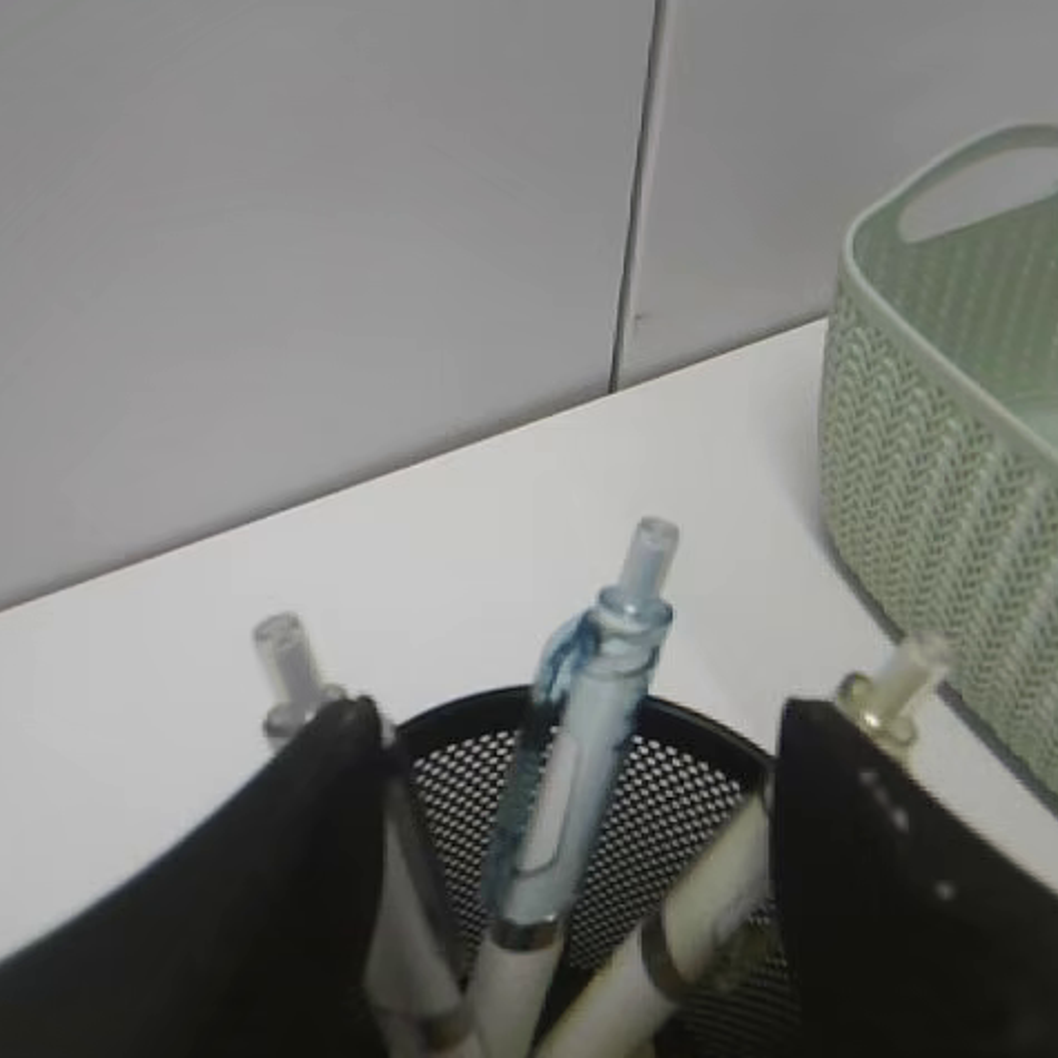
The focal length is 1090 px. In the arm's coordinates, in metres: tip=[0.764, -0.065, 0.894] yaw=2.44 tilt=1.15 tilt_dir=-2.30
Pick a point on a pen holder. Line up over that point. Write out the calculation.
Pen holder: pixel (689, 769)
Where the gripper would land: (554, 897)
Offset right in the picture ≈ 0.019 m
Offset up in the picture ≈ 0.018 m
Picture right, in the arm's axes = (cos(yaw), sin(yaw)) = (cos(2.44), sin(2.44)) = (-0.764, 0.645)
Picture up, in the arm's axes = (-sin(yaw), cos(yaw)) = (-0.645, -0.764)
Move = offset right × picture right + offset up × picture up = 0.019 × (-0.764, 0.645) + 0.018 × (-0.645, -0.764) = (-0.026, -0.001) m
Target = tip + move = (0.764, -0.065) + (-0.026, -0.001) = (0.738, -0.066) m
Distance to move = √((-0.026)² + (-0.001)²) = 0.026 m
Lined up to begin with (within 0.02 m)? 0.026 ≥ 0.02, so no
